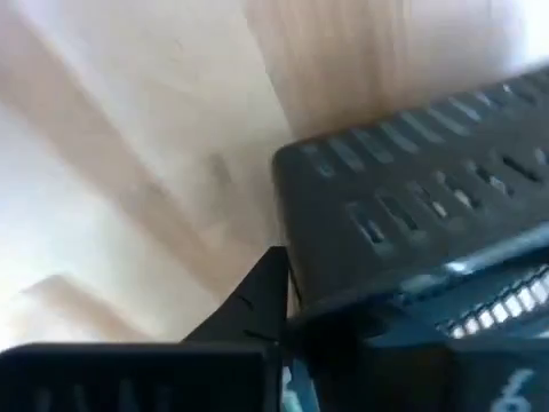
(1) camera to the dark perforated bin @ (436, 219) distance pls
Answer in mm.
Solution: approx. 87mm
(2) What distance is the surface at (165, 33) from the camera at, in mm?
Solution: approx. 92mm
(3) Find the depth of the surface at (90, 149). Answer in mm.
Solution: approx. 102mm
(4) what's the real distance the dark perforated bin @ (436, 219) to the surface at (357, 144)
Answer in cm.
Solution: approx. 3.5cm
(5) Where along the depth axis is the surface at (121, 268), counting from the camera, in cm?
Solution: approx. 13.1cm
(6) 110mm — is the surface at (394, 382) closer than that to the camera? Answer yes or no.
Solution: yes
